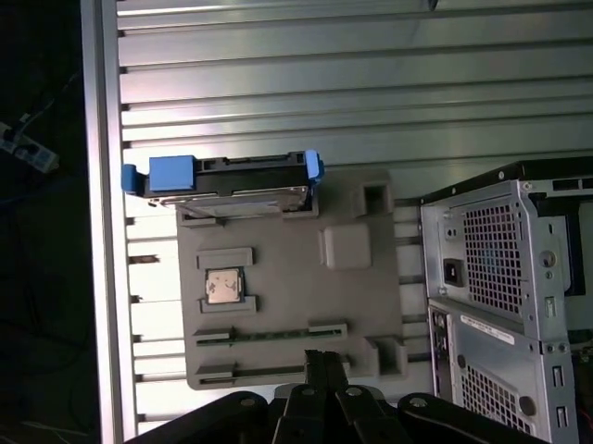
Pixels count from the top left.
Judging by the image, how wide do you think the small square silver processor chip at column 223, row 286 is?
Roughly 3.5 centimetres.
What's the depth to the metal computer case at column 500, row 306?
Roughly 26.3 centimetres.
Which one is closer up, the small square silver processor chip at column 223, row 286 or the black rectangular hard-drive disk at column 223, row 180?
The black rectangular hard-drive disk.
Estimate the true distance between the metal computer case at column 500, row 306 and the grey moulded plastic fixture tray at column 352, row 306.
Roughly 14.0 centimetres.
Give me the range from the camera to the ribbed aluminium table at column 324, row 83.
Roughly 38.4 centimetres.
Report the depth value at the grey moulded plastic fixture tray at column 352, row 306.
Roughly 36.7 centimetres.
